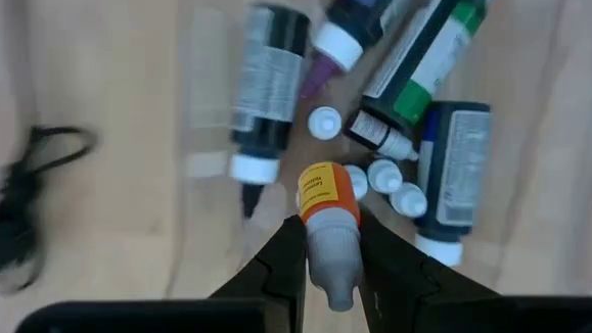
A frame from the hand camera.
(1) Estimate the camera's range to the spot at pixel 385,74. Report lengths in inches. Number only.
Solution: 7.2
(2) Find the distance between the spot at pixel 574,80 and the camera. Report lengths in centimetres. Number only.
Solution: 20.9
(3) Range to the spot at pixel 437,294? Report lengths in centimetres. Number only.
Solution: 5.8
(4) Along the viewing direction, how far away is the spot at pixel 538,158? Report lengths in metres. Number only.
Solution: 0.217
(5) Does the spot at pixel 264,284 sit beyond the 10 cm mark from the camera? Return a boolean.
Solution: False
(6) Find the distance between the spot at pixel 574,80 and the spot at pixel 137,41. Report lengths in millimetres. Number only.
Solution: 278
